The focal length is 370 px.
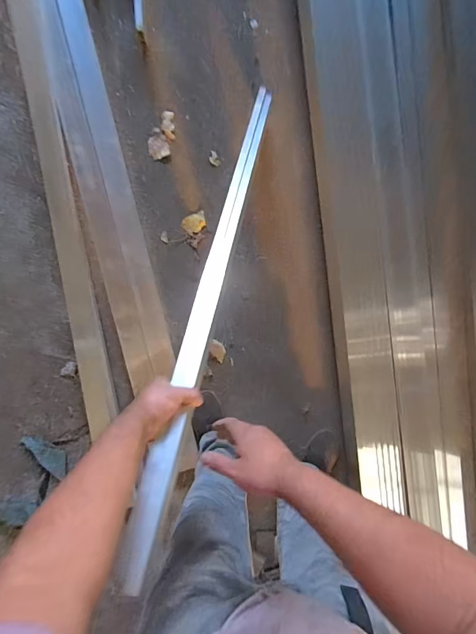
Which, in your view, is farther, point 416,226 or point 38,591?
point 416,226

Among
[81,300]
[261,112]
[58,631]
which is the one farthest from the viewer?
[81,300]

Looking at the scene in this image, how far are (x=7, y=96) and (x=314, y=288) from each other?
1139mm

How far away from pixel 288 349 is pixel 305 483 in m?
0.763

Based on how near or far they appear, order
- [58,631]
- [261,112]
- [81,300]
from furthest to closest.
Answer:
1. [81,300]
2. [261,112]
3. [58,631]

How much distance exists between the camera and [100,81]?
114.6 centimetres

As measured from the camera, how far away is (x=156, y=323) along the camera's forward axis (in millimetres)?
1201

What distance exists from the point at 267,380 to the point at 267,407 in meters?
0.091

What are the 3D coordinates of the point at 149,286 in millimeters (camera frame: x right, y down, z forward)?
(-290, -100, 1194)

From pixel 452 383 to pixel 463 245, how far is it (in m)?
0.441

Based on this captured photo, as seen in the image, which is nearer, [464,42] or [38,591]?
[38,591]

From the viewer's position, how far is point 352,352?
43.95 inches

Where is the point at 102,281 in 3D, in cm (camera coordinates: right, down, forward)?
(-43.7, -11.3, 117.5)

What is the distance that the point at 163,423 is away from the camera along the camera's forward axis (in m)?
0.562

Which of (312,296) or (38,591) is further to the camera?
(312,296)

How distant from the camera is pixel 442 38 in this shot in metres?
1.128

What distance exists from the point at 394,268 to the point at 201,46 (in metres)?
0.933

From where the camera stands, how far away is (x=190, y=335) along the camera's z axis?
26.09 inches

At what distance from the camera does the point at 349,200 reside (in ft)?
3.582

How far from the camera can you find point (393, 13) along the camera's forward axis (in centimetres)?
110.3

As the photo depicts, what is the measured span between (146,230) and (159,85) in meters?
0.460

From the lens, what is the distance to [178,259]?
1.195 meters

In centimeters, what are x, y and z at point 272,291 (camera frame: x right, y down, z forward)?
(11.2, -8.3, 119.0)
